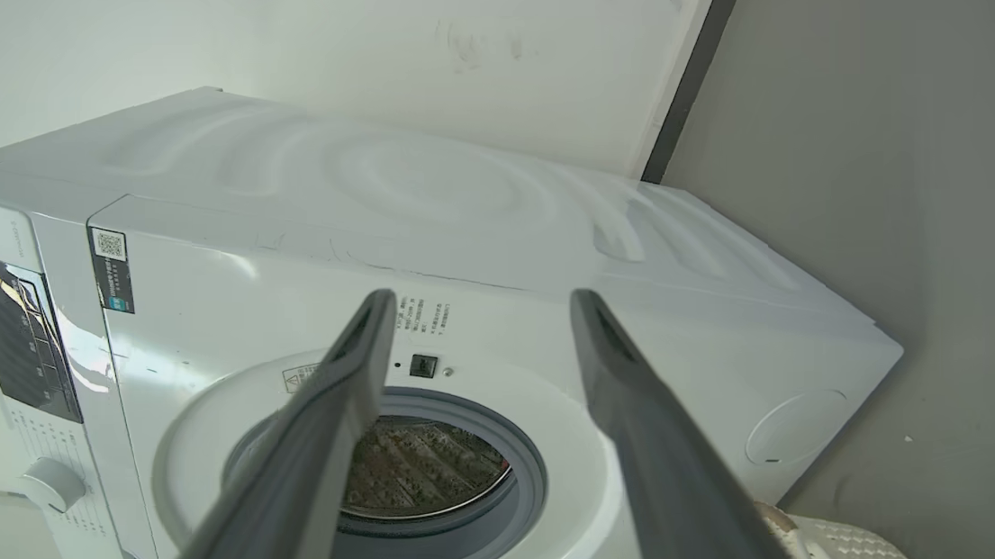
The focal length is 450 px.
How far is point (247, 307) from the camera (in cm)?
32.8
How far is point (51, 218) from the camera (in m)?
0.288
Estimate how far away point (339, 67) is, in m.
0.827
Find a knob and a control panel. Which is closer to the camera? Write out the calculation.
Knob: at (52, 486), depth ≈ 40.7 cm
Control panel: at (21, 336), depth ≈ 34.3 cm
Comparison: 34.3 < 40.7
Closer to the camera: control panel
